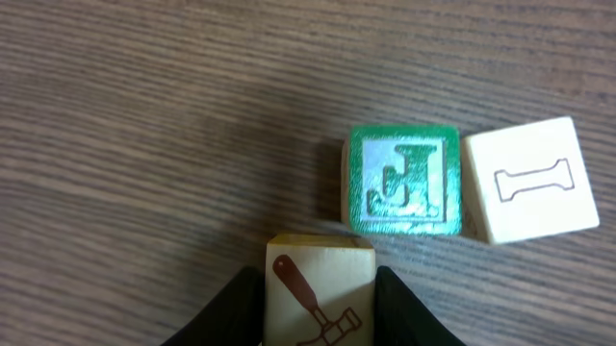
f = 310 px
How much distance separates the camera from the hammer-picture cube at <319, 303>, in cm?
8.2 centimetres.
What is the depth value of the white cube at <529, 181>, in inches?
3.2 inches.
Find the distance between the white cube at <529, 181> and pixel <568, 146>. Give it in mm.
14 millimetres.
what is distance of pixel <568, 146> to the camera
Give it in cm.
8.1 centimetres.
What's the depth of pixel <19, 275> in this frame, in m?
0.118 metres.
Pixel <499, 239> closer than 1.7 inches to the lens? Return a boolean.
False
